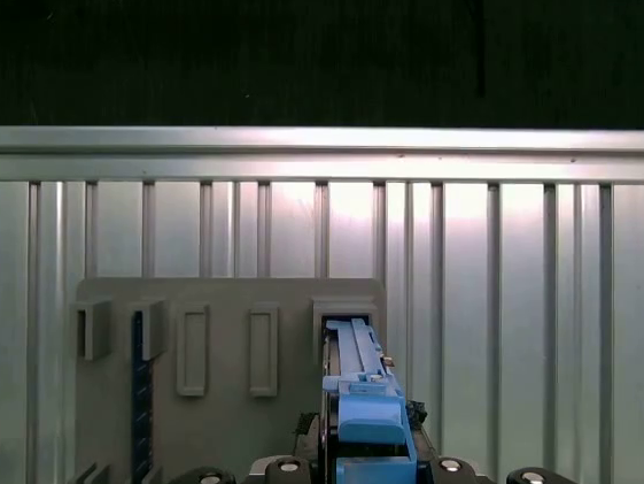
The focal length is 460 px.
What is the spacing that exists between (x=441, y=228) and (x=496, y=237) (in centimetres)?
3.9

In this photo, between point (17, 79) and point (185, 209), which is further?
point (17, 79)

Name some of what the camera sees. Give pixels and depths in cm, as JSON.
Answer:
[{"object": "disk", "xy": [361, 401], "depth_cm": 13.3}, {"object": "holder", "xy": [230, 310], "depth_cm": 29.8}]

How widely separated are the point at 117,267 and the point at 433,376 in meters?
0.23

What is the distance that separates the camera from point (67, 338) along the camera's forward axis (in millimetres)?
311

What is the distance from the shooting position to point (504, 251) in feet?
1.02

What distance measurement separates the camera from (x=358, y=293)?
30.2cm

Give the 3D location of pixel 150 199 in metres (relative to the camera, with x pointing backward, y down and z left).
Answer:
(-0.313, -0.029, 0.117)

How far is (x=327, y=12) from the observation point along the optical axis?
1112mm

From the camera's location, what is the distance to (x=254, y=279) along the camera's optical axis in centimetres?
30.0

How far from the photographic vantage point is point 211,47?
43.91 inches

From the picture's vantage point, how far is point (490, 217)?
312 millimetres

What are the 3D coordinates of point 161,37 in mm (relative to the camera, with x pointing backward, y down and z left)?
(-1119, -504, 396)

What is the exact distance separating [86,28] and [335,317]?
3.871 feet

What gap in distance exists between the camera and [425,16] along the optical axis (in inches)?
43.68

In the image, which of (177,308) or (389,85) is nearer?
(177,308)

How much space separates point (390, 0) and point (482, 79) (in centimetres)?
30.0
